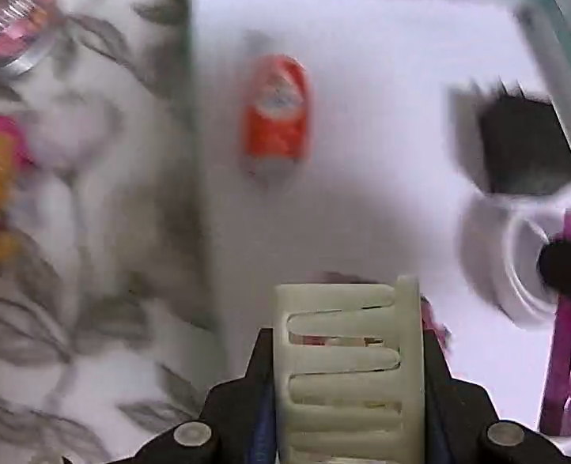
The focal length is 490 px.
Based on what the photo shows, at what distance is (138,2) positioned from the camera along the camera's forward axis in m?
0.237

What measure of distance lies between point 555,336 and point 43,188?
0.213 m

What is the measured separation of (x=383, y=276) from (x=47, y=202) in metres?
0.152

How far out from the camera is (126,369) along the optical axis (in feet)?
0.599

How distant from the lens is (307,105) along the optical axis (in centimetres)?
20.9

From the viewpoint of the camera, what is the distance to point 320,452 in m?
0.094

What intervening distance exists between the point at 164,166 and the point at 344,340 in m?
0.139

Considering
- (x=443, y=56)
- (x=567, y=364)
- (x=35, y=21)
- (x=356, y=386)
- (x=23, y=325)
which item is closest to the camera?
(x=356, y=386)

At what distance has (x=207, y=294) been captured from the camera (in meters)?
0.198

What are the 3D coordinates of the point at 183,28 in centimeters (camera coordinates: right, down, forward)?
(-5.6, -10.5, 23.6)

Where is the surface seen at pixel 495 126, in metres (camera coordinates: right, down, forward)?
(0.106, -0.054, 0.228)

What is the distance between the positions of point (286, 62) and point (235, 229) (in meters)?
0.079

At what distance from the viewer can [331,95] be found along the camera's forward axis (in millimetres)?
234

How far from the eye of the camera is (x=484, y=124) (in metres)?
0.240

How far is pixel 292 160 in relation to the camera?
199 mm

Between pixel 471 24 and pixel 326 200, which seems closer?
pixel 326 200

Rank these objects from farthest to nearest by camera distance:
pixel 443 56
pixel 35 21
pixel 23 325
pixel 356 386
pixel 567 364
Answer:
pixel 443 56 → pixel 35 21 → pixel 23 325 → pixel 567 364 → pixel 356 386

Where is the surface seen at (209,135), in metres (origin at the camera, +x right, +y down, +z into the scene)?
(-0.035, -0.043, 0.216)

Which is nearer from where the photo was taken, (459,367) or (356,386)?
(356,386)

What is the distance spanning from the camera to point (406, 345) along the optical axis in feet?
0.315

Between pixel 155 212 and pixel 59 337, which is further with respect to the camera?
pixel 155 212

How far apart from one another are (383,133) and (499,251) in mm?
80

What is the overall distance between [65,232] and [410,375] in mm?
160
